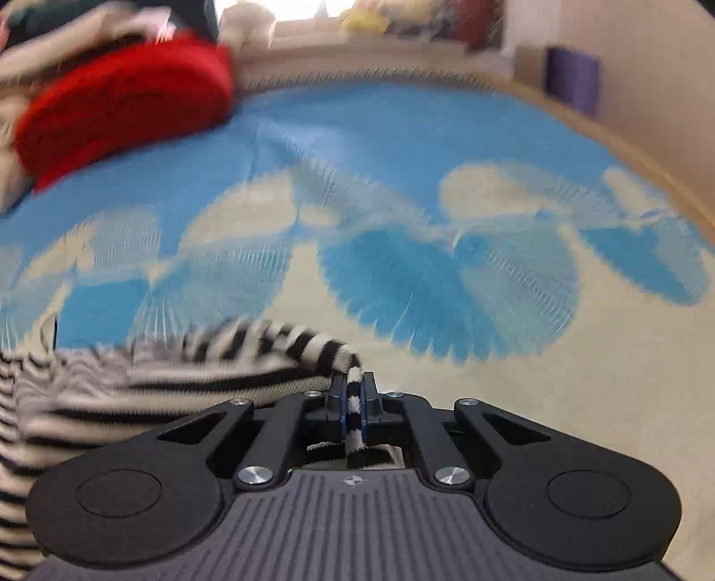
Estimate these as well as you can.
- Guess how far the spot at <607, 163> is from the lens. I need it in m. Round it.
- Its depth is about 0.46 meters.
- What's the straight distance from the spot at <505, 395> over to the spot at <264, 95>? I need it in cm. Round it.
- They're about 91 centimeters apart.
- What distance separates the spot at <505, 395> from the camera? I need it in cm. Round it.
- I'd estimate 19 centimeters.
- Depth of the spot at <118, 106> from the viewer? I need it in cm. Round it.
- Its depth is about 48 centimeters.
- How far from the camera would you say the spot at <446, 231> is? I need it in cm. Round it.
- Maybe 31 centimeters.
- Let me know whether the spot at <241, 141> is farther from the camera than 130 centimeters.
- no
